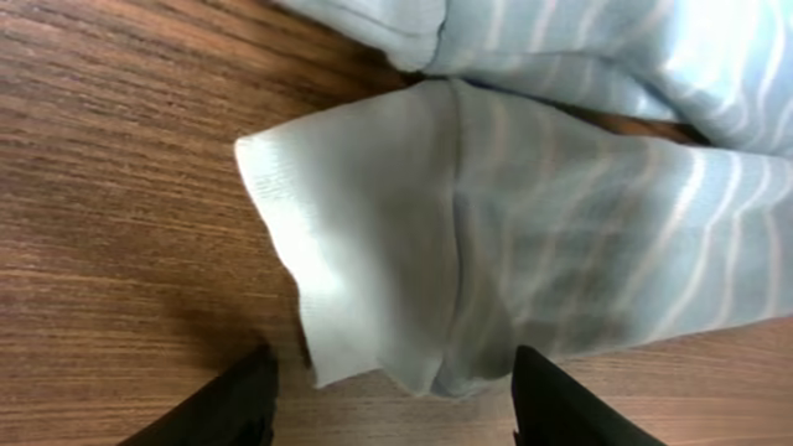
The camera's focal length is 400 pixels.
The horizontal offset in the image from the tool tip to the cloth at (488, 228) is 2.2cm right.
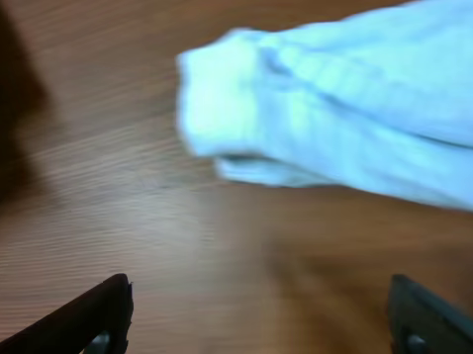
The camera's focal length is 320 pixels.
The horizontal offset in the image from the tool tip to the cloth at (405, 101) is 6.0cm right.
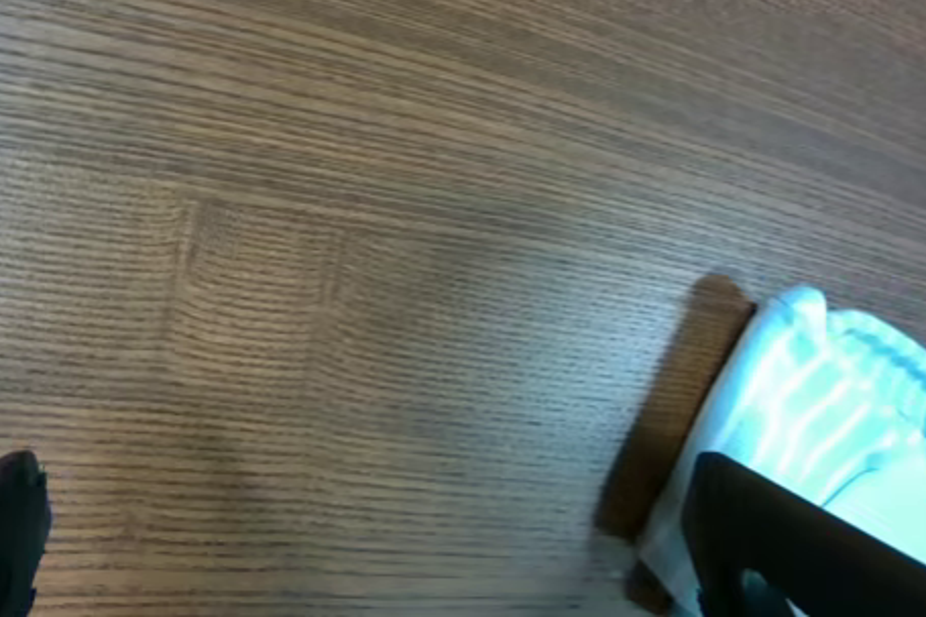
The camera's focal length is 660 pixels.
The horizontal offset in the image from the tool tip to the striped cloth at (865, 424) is 15.6cm right.
